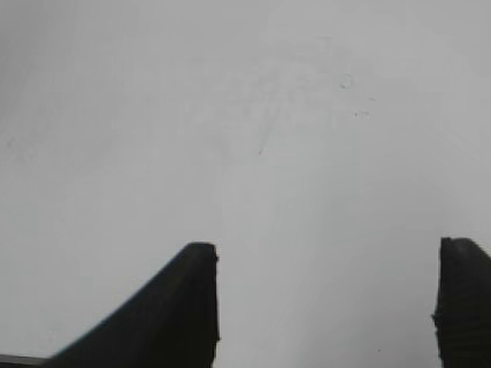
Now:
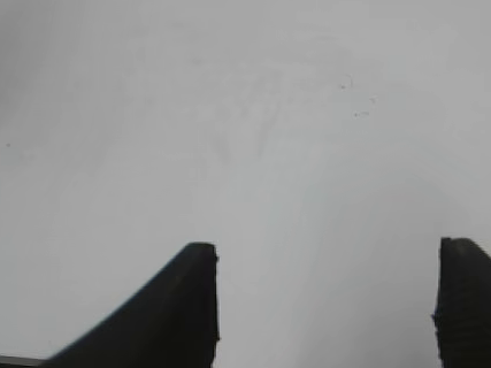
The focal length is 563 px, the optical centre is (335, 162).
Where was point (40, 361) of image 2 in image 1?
[41, 360]
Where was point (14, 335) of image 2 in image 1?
[15, 334]
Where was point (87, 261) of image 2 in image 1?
[88, 261]
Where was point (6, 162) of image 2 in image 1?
[7, 162]
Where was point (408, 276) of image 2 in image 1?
[408, 276]
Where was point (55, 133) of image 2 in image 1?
[56, 133]
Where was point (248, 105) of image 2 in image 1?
[249, 104]
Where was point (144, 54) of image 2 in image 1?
[144, 54]
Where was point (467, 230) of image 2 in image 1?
[466, 230]
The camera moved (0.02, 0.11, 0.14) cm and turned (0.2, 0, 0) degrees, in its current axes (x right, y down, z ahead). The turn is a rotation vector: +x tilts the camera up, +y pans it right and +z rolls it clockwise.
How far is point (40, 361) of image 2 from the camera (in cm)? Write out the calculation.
In image 1: (41, 360)
Lens distortion: small
Corrected for the turn = (41, 360) rotated by (-0.2, 0, 0) degrees = (41, 362)
Shift in x = 41 - 40 = 1 px, too small to triangulate
Depth by eye ≈ 34.1 cm
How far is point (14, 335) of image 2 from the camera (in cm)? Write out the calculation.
In image 1: (15, 334)
Lens distortion: small
Corrected for the turn = (15, 334) rotated by (-0.2, 0, 0) degrees = (15, 336)
Shift in x = 15 - 14 = 1 px, too small to triangulate
Depth by eye ≈ 34.6 cm
